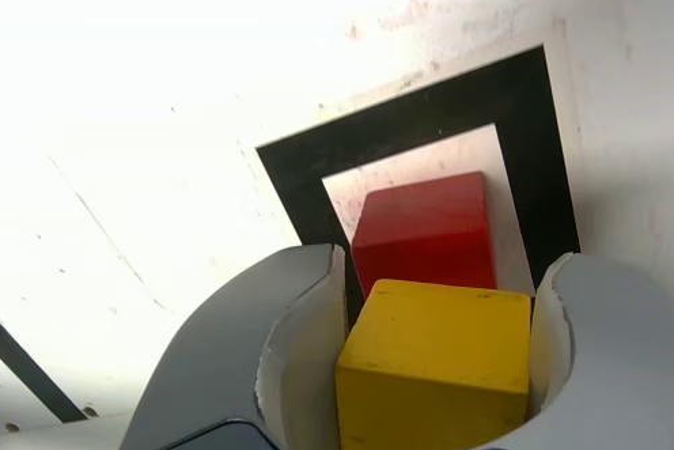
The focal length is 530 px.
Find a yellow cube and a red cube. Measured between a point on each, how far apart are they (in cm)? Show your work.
Yellow cube: at (434, 359), depth ≈ 11.0 cm
Red cube: at (421, 231), depth ≈ 15.5 cm
Offset in the image plane ≈ 3.3 cm
Depth offset = 15.5 - 11.0 = 4.5 cm
Total distance = sqrt(offset in the image plane^2 + depth offset^2) = sqrt(3.3^2 + 4.5^2) = 5.6 cm
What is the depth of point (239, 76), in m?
0.173
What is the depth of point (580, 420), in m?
0.065
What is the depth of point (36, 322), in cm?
26.0
